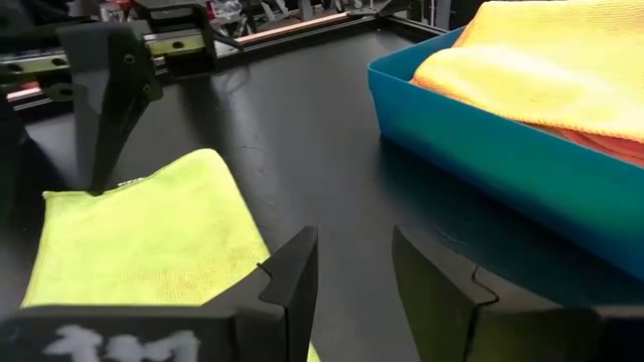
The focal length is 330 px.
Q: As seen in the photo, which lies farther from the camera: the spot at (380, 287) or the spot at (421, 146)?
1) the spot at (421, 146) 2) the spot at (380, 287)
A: 1)
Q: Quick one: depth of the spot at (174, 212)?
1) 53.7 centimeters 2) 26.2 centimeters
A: 2)
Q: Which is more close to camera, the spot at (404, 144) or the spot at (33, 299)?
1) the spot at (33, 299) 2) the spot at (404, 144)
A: 1)
